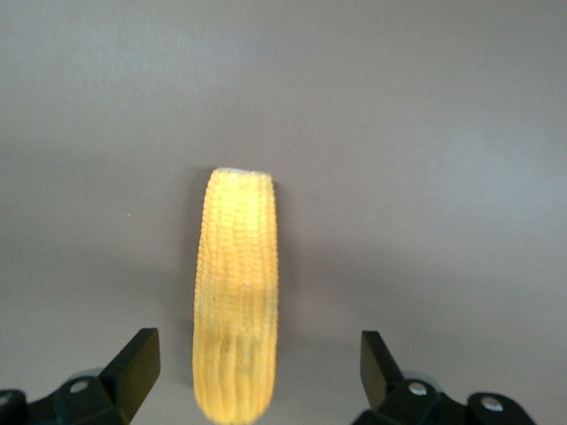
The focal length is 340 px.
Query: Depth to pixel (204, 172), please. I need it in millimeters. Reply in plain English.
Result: It's 216 millimetres away.
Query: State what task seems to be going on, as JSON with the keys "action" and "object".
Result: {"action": "reaching to grasp", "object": "yellow corn cob"}
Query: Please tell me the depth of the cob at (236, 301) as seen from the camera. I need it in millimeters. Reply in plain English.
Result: It's 187 millimetres away.
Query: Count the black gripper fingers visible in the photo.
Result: There are two black gripper fingers visible.
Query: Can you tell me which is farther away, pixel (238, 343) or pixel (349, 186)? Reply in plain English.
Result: That's pixel (349, 186).
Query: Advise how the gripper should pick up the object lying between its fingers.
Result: Close the fingers gently across its narrow middle so the surface isn't crushed.
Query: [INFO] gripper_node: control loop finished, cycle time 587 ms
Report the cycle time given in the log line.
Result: 587 ms
